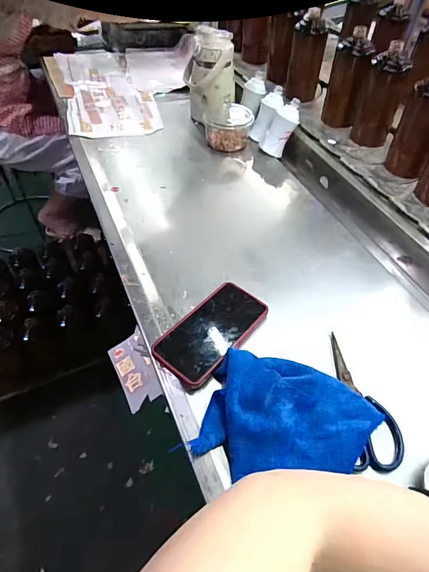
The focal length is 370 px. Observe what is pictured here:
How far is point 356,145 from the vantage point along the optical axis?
843 mm

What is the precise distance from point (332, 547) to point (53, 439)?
1045 millimetres

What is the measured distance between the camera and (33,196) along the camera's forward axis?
1468 mm

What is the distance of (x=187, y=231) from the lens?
2.182ft

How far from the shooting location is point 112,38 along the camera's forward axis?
1261mm

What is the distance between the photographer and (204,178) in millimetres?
778

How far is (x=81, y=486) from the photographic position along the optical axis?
39.90 inches

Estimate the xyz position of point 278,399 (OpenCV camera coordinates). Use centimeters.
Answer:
(7.5, 13.4, 43.6)

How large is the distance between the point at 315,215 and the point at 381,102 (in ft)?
0.96

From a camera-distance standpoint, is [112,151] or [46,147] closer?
[112,151]

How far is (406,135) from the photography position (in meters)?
0.72

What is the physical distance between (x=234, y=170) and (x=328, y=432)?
57.9cm

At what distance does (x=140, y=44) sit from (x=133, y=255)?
106.8 cm

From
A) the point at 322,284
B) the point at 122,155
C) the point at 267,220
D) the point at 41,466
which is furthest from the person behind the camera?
the point at 41,466

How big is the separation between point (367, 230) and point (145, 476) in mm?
853

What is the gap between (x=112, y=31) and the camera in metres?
1.25

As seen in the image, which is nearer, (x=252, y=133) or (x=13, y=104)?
(x=252, y=133)

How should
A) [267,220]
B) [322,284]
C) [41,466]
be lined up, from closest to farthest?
[322,284], [267,220], [41,466]

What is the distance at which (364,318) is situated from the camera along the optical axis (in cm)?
58.1

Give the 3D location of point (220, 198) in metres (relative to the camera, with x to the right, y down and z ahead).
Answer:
(0.011, -0.175, 0.740)

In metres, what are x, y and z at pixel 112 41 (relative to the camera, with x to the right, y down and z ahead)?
(-0.348, -0.834, 1.268)

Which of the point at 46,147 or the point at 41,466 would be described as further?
the point at 46,147

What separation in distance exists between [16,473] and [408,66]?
139.2cm
